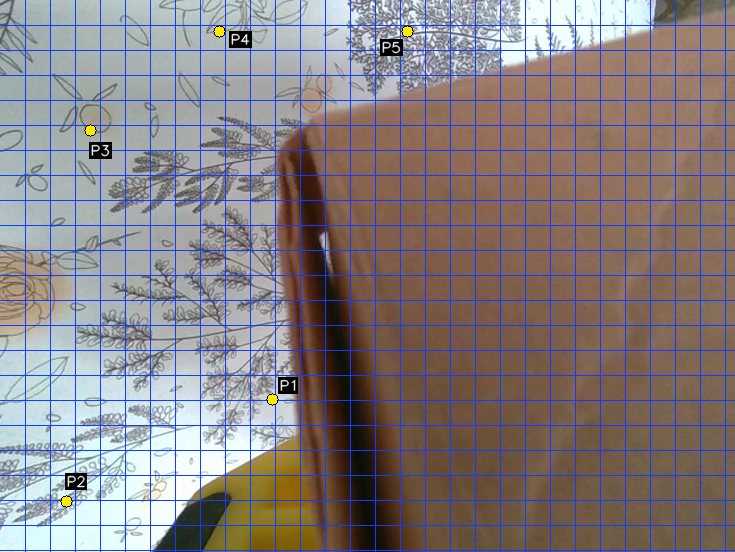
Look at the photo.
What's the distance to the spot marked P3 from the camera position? 5.9 in
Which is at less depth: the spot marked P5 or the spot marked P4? the spot marked P4
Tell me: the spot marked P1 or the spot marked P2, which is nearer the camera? the spot marked P2
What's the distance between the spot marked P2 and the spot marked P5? 10.3 in
